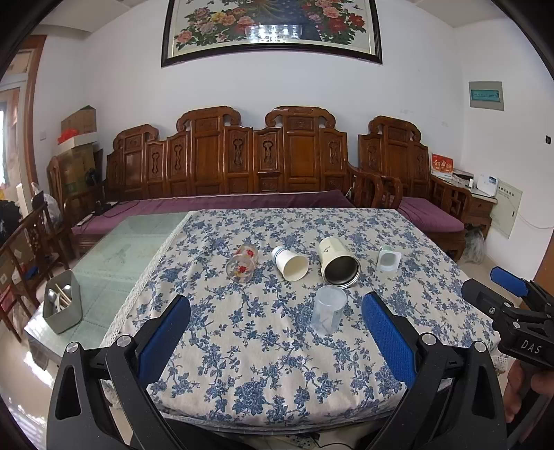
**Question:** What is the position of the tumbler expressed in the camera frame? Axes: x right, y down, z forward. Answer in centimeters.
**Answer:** 14.7, 6.7, 48.9

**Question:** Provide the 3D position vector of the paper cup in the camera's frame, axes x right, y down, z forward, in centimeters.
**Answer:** 3.2, 6.5, 48.8

